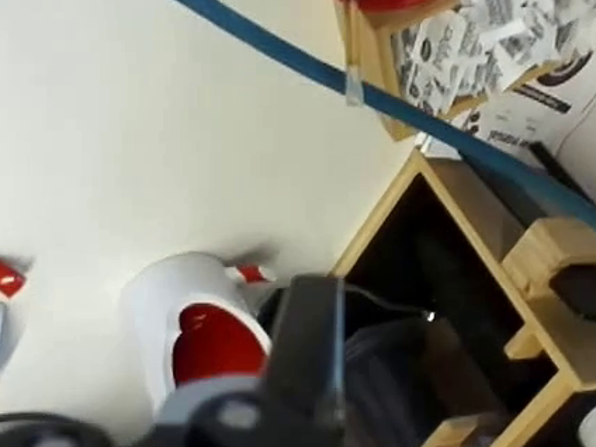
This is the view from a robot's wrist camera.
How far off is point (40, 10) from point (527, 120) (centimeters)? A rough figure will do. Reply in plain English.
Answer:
Point (527, 120) and point (40, 10) sit about 34 cm from each other.
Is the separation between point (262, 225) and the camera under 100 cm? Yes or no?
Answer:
Yes.
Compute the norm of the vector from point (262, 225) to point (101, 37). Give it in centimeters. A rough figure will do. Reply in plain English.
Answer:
Going straight from point (262, 225) to point (101, 37) covers 20 cm.
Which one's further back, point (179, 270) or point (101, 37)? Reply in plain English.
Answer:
Between point (179, 270) and point (101, 37), the greater distance from the camera belongs to point (179, 270).
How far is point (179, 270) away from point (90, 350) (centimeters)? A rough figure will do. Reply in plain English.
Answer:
Taking depth into account, point (179, 270) and point (90, 350) are 10 cm apart.
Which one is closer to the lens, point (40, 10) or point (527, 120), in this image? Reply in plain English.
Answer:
Looking at point (40, 10) and point (527, 120), the camera sits closer to point (40, 10).
